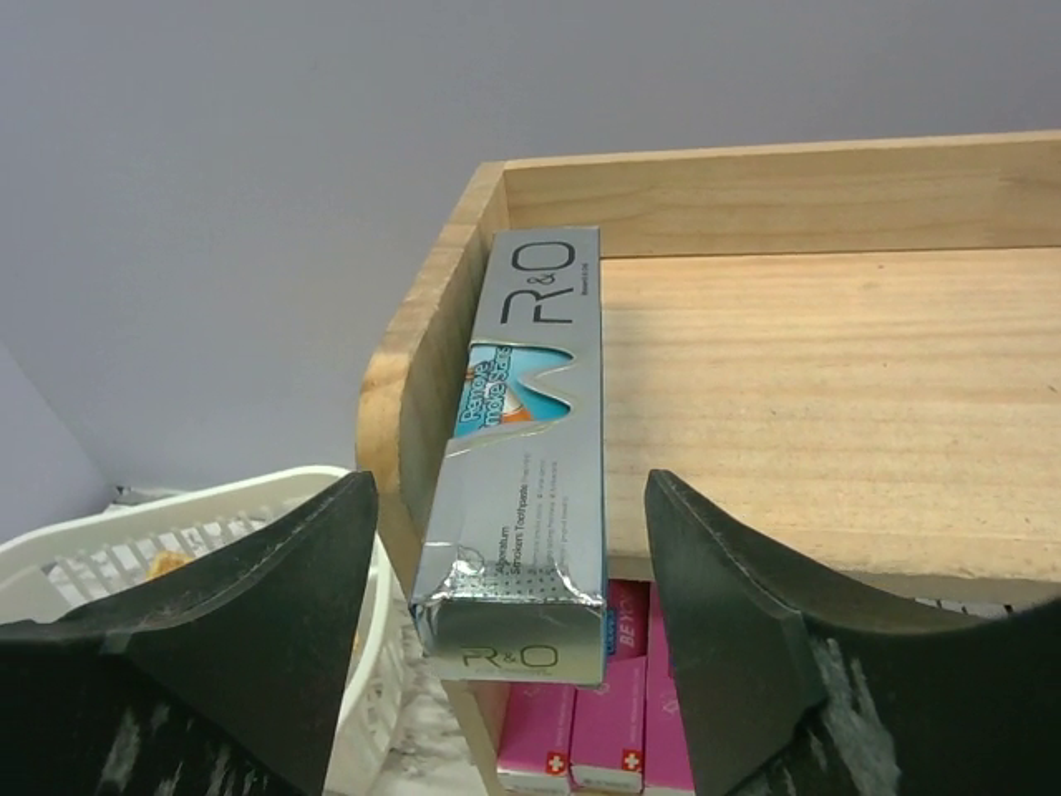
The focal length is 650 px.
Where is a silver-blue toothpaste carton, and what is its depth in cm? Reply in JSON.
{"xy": [509, 589], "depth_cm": 15.3}
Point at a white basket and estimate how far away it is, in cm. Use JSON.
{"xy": [63, 564], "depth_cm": 62.7}
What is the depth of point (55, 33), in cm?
50.0
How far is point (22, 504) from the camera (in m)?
0.784
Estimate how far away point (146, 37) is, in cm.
48.8
